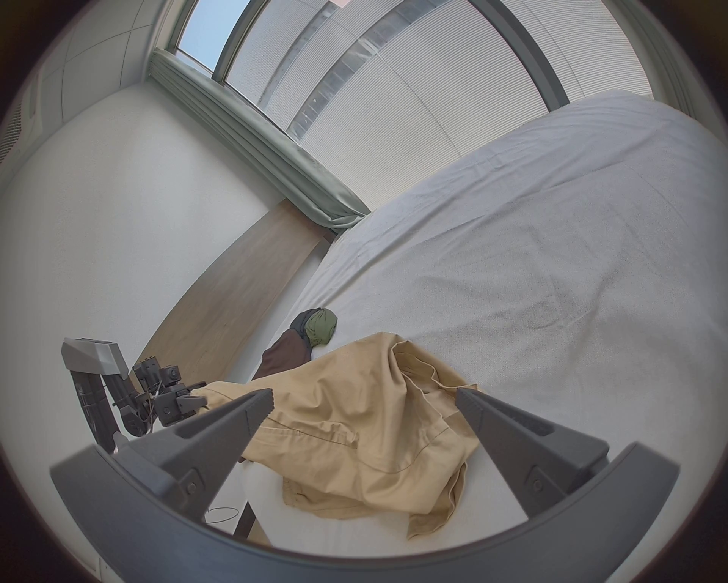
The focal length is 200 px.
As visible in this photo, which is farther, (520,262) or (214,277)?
(214,277)

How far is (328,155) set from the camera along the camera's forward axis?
1.144m

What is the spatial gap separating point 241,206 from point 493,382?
1476mm

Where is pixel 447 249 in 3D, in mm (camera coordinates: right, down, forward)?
(184, -93, 411)

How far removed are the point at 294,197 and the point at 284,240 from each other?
12.42 inches

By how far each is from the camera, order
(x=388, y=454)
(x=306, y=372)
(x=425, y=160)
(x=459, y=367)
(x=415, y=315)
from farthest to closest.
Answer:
1. (x=425, y=160)
2. (x=415, y=315)
3. (x=306, y=372)
4. (x=459, y=367)
5. (x=388, y=454)

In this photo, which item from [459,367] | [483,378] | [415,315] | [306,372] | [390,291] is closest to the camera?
[483,378]

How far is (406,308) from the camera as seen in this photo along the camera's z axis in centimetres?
39.0

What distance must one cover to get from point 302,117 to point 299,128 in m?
0.075

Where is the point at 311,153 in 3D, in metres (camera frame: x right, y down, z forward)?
(-0.366, -0.951, 1.155)

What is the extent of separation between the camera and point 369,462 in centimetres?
13.4

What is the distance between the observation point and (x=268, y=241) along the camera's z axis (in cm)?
111.8

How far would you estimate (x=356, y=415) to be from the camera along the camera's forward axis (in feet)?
0.741

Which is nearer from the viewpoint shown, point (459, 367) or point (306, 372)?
point (459, 367)

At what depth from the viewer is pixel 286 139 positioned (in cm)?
100.6

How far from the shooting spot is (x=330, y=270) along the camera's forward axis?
96.1 centimetres

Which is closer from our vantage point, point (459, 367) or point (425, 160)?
point (459, 367)

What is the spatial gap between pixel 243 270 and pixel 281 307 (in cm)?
30.3

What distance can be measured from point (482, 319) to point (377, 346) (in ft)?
0.503

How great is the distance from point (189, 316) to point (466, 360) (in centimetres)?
108.5

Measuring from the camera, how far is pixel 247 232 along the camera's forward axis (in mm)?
1042

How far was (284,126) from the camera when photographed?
3.426ft

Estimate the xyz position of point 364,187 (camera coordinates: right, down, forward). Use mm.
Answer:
(-1, -707, 1243)
